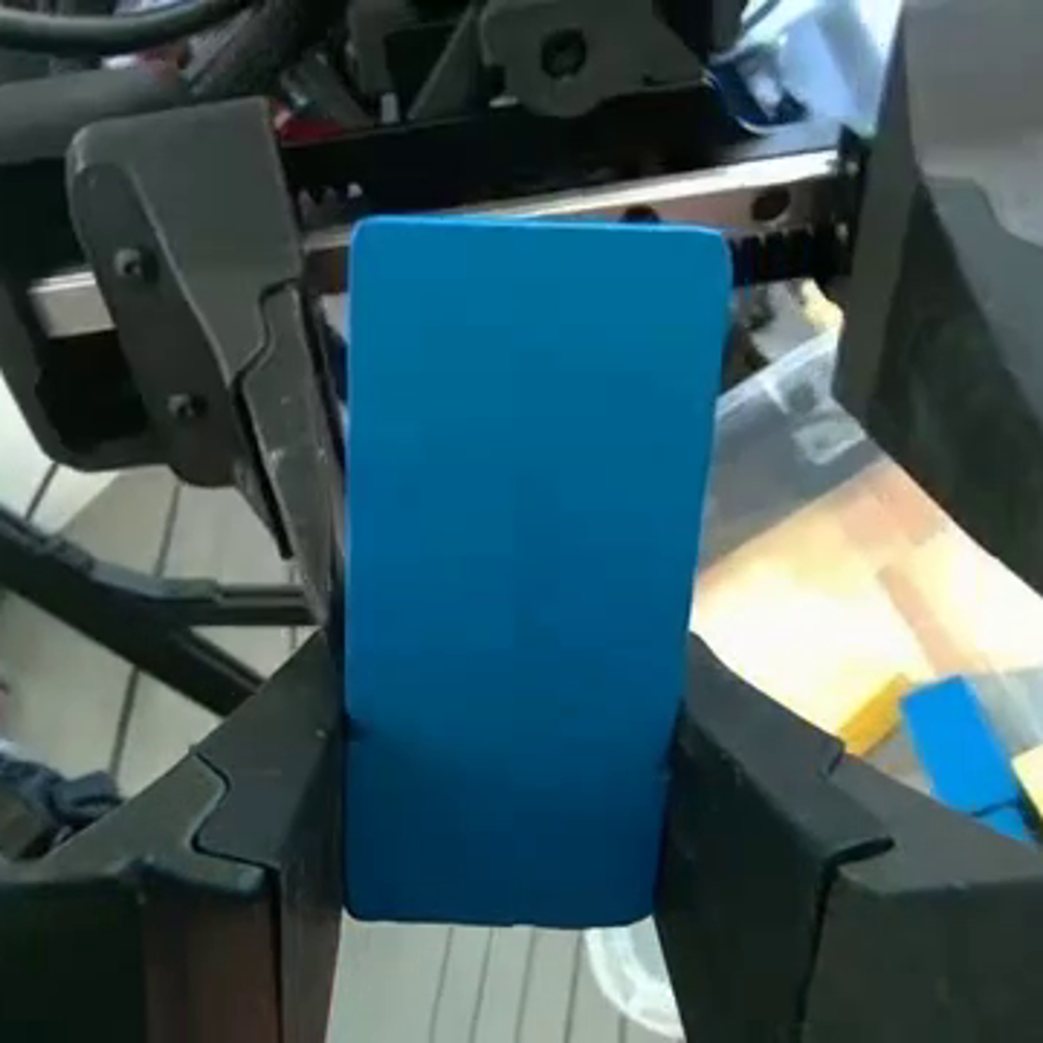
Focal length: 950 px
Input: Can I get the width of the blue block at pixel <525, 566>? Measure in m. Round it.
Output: Approx. 0.03 m
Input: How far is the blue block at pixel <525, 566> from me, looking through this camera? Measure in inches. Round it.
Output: Approx. 3 in
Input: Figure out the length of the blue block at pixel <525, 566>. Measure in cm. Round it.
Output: Approx. 6 cm
